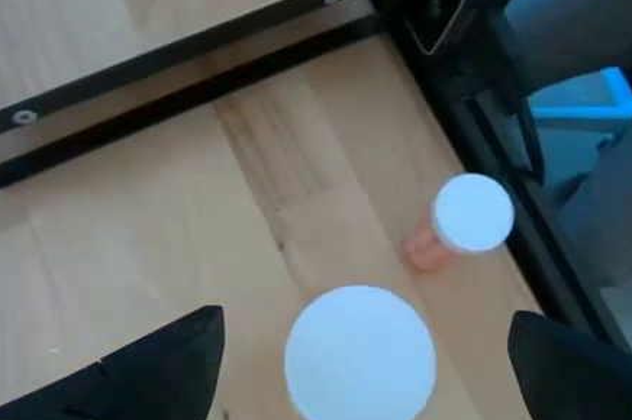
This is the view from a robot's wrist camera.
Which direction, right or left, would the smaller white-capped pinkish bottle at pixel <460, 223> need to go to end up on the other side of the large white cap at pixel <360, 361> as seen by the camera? left
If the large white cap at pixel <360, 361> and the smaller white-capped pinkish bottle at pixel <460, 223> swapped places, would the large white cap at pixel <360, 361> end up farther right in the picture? yes
